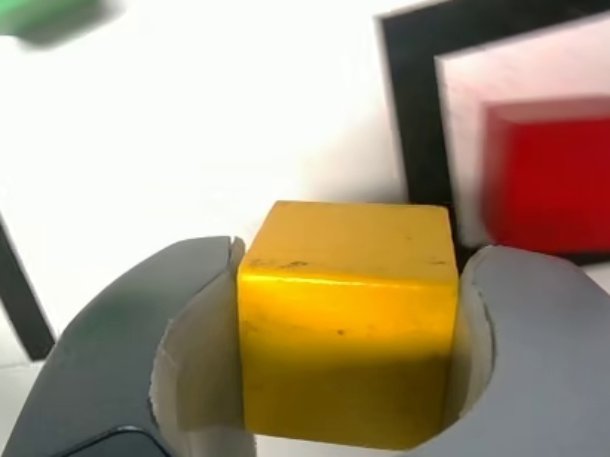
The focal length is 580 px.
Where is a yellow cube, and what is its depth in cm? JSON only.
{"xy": [351, 330], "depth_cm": 10.6}
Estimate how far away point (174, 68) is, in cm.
21.4
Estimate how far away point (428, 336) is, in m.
0.10
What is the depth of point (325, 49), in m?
0.20
